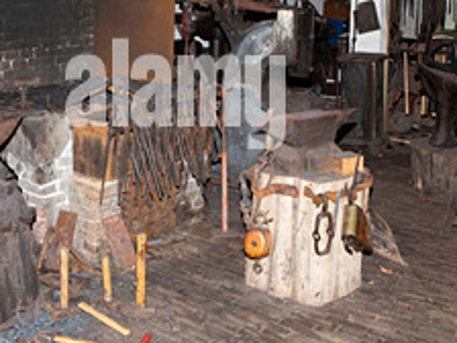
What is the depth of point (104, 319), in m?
4.451
